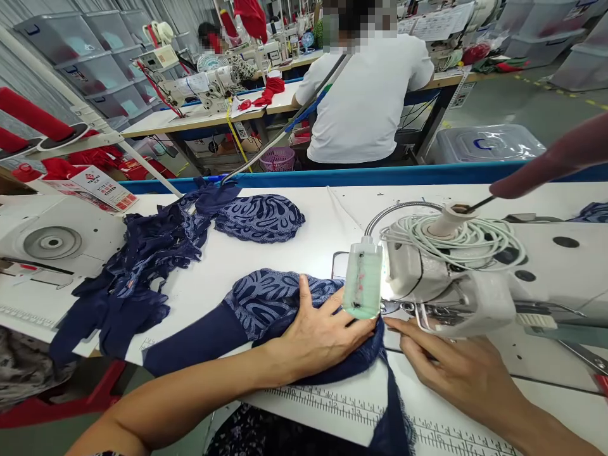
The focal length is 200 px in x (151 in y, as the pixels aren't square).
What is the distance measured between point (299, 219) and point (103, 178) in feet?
1.97

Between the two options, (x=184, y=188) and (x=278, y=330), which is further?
(x=184, y=188)

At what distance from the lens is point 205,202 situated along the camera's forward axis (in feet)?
1.74

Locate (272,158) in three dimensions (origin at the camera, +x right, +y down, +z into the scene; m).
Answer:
(-0.272, -0.777, 1.638)

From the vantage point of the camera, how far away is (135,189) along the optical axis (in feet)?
2.39

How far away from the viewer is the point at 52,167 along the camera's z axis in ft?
1.48

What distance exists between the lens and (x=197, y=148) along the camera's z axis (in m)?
2.36

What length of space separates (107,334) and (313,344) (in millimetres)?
347

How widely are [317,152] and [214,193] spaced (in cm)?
59.5

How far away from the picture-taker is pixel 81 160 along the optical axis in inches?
59.92

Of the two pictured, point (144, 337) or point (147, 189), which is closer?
point (144, 337)

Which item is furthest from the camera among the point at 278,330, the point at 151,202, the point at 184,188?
the point at 184,188

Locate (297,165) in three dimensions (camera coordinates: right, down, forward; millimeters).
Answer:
(-77, -793, 1900)

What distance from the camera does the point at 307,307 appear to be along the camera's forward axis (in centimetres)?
28.9

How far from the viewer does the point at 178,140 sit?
1.54 meters

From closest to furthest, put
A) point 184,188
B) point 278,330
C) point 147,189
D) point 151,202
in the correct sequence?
point 278,330, point 151,202, point 184,188, point 147,189

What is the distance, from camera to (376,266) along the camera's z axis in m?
0.18

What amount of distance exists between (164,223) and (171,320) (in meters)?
0.29

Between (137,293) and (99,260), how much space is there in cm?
17.2

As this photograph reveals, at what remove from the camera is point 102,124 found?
1.006 ft

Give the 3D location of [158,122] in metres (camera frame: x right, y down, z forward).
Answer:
(-1.076, -1.043, 1.289)

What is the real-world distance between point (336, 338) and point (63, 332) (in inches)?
19.46
